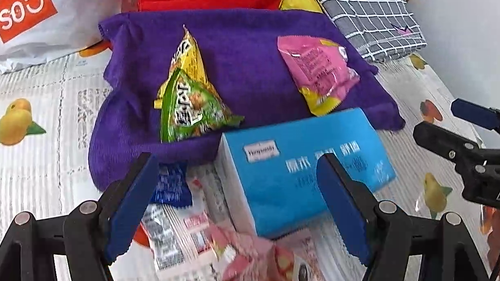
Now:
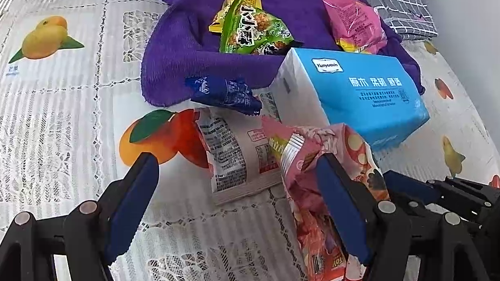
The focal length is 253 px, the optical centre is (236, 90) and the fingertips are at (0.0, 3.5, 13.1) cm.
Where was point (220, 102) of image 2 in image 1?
[153, 199]
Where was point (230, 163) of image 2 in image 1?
[169, 248]
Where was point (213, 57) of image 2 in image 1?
[148, 149]
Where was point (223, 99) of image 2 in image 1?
[155, 197]
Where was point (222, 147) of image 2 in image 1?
[163, 231]
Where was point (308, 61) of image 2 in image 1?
[238, 151]
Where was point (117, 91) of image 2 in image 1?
[75, 179]
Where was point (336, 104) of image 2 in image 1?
[267, 198]
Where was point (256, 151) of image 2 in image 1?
[192, 237]
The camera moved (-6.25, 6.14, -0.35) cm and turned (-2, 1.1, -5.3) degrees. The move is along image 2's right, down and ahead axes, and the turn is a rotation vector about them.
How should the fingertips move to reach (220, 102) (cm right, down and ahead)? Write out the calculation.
In image 1: (153, 199)
Lens distortion: too large to triangulate
Depth by eye ≈ 17.3 cm
Right of the camera = (x − centre x) × depth / focal length = (220 − 236) × 17.3 / 253 = -1.1 cm
Down from the camera = (y − centre y) × depth / focal length = (102 − 90) × 17.3 / 253 = 0.8 cm
Offset = (right, down, depth) − fingertips = (-1.1, 0.8, 17.3) − (0.0, 3.5, 13.1) = (-1.1, -2.7, 4.2) cm
Would closing now pinch that exact spot? no
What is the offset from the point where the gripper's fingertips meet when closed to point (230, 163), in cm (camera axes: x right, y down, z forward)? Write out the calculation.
In image 1: (169, 248)
Lens distortion: too large to triangulate
Depth by eye ≈ 17.0 cm
Right of the camera ≈ -0.4 cm
Down from the camera ≈ 5.1 cm
Offset = (right, down, depth) − fingertips = (-0.4, 5.1, 17.0) − (0.0, 3.5, 13.1) = (-0.4, 1.6, 3.9) cm
Would closing now pinch that exact spot? no
